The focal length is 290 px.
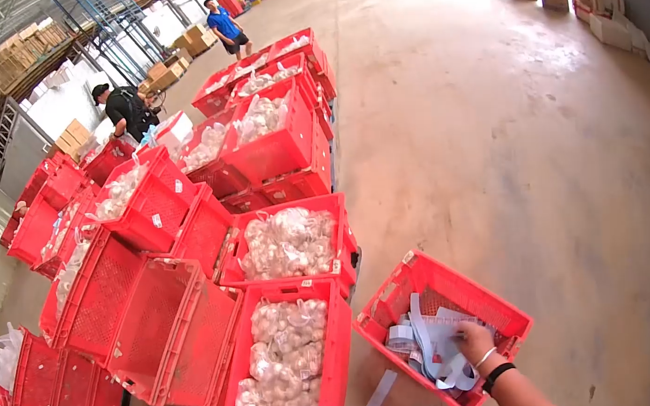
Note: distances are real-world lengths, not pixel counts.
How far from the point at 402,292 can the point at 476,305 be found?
0.348 metres

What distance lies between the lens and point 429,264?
3.743 ft

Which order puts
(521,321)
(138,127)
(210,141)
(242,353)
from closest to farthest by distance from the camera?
(521,321) → (242,353) → (210,141) → (138,127)

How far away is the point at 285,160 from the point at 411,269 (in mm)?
855

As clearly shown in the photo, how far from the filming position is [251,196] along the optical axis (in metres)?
1.714

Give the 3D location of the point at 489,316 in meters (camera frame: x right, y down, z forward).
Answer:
(0.721, 0.458, 1.010)

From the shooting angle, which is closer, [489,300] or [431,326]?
[489,300]

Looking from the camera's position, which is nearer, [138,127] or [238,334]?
[238,334]

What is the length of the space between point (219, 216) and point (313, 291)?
69.5cm

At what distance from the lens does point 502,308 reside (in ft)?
2.853

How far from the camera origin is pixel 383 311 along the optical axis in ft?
3.796

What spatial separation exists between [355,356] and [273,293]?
1.528 ft

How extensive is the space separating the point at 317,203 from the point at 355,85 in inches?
75.71

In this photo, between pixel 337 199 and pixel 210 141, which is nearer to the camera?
pixel 337 199

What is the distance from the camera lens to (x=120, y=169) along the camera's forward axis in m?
1.302

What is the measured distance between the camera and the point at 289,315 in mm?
1095

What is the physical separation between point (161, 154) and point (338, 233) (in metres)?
0.845

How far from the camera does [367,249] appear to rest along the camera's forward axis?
164.6 cm

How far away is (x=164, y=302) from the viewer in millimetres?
1190

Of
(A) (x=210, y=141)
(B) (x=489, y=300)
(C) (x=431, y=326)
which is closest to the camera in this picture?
(B) (x=489, y=300)

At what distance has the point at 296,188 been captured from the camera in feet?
5.306

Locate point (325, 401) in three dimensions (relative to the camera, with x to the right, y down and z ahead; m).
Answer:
(0.019, 0.669, 0.807)

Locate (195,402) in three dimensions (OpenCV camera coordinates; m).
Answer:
(-0.497, 0.788, 0.845)
